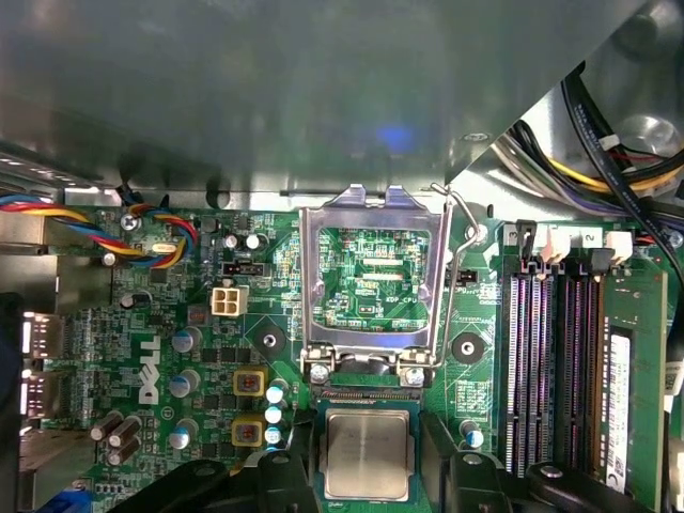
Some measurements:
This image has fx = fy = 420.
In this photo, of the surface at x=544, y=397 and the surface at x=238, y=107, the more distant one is the surface at x=544, y=397.
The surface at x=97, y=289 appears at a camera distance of 156 mm.
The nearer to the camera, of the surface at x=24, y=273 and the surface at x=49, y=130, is the surface at x=49, y=130.
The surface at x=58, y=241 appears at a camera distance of 144 mm.
